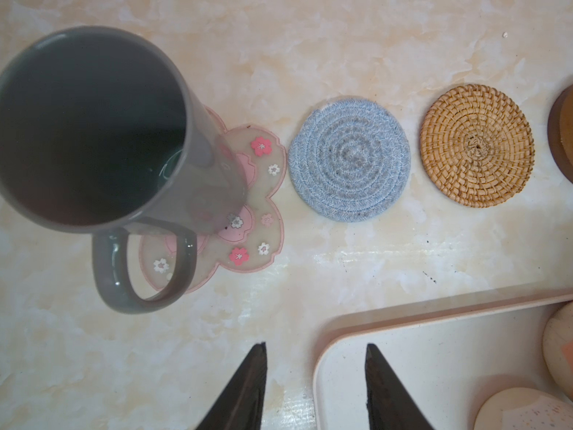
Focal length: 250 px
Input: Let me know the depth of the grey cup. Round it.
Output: 15 centimeters.
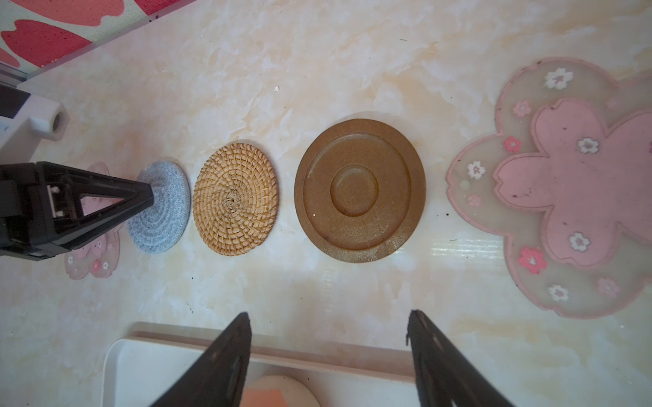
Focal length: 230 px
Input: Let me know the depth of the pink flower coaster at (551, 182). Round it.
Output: 15 centimeters.
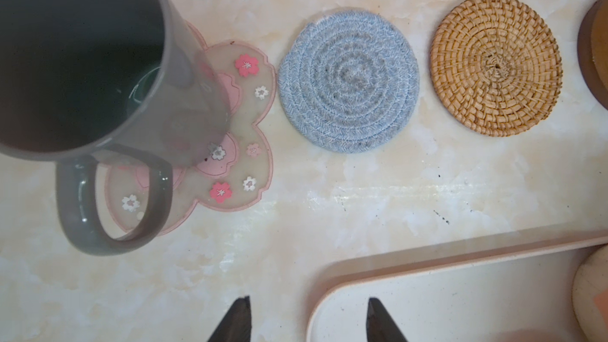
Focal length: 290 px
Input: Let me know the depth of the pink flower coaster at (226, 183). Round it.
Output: 21 centimeters.
